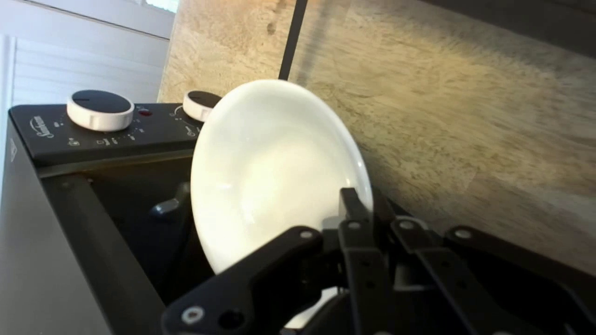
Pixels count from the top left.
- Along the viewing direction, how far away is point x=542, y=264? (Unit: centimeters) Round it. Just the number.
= 10
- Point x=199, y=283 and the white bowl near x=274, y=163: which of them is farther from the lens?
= point x=199, y=283
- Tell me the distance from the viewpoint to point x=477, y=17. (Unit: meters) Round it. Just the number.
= 0.18
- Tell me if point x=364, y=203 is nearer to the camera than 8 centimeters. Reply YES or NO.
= NO
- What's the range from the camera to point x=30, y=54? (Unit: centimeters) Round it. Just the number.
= 116
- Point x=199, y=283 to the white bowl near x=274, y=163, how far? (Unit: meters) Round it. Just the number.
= 0.21
